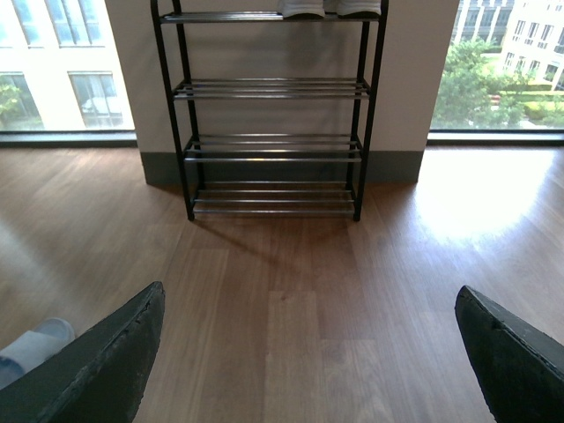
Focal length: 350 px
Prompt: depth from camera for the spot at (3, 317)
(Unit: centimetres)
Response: Its depth is about 74.2 cm.

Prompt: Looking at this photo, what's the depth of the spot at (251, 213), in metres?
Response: 1.102 m.

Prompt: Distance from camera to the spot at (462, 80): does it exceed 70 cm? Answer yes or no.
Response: yes

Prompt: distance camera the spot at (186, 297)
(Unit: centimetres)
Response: 80.0 cm.

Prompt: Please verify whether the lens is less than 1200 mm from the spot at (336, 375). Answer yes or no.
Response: yes

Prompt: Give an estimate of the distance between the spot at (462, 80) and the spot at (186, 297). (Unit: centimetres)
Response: That's roughly 132.0 cm.

